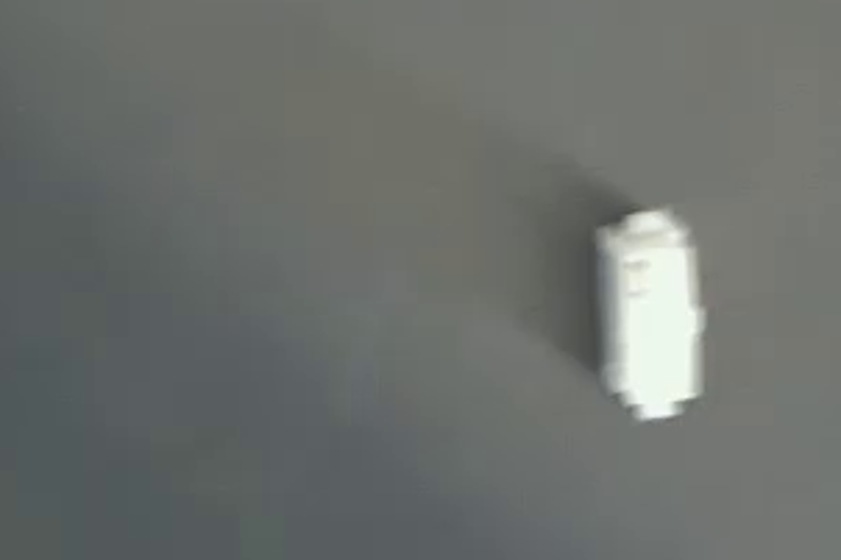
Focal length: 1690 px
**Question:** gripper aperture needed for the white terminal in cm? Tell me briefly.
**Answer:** Maybe 1.6 centimetres.

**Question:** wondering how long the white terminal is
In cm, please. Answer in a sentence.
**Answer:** It's 3.3 centimetres long.

